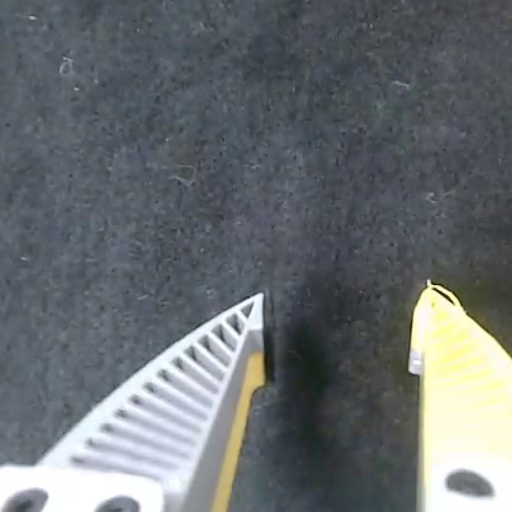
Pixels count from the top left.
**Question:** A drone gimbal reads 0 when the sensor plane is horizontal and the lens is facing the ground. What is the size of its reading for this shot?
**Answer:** about 11 degrees

